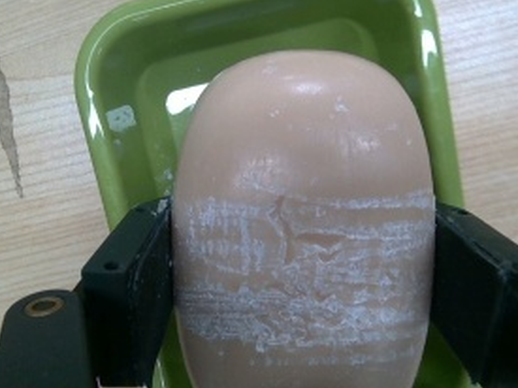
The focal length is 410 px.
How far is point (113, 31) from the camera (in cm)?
10.1
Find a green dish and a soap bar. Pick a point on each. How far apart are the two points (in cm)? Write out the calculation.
Green dish: pixel (166, 40), depth: about 11.1 cm
Soap bar: pixel (302, 213), depth: about 7.9 cm
Offset across the image: about 5.8 cm
Depth offset = 11.1 - 7.9 = 3.2 cm
Straight-line distance = sqrt(offset across the image^2 + depth offset^2) = sqrt(5.8^2 + 3.2^2) = 6.6 cm
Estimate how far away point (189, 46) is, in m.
0.117
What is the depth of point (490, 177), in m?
0.137
